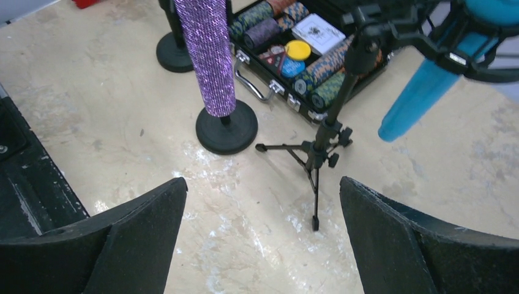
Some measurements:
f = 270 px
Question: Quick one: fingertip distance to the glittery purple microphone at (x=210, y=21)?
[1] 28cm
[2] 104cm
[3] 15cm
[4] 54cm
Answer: [3] 15cm

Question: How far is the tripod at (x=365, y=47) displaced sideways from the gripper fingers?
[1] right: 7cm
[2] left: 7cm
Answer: [1] right: 7cm

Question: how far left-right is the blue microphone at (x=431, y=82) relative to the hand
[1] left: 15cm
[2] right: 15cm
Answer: [2] right: 15cm

